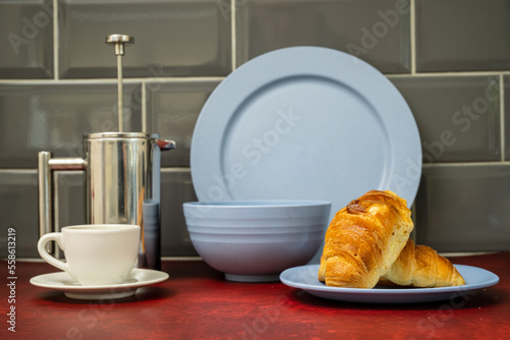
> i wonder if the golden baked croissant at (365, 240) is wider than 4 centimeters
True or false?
True.
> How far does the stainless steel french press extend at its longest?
23.8 centimeters.
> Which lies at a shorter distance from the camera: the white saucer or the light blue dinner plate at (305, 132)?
The white saucer.
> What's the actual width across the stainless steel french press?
12.4 centimeters.
